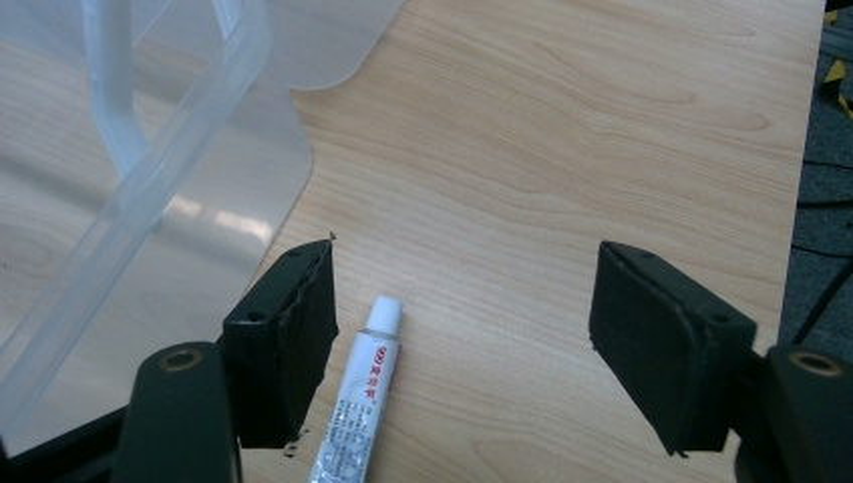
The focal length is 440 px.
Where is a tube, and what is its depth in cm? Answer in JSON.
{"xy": [359, 401], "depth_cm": 18.1}
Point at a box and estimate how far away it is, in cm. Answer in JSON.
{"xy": [151, 151], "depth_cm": 12.8}
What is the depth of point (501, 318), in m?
0.21
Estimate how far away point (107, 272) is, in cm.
12.0
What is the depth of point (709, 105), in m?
0.25
